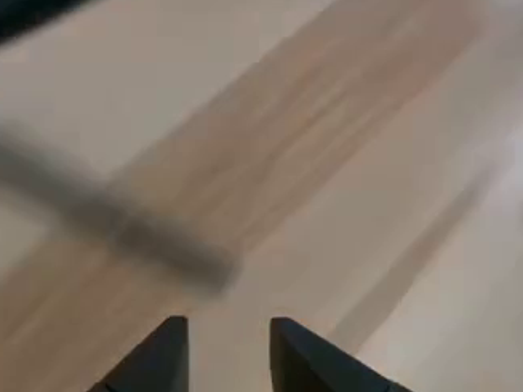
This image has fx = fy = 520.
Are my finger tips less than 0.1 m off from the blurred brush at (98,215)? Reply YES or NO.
YES
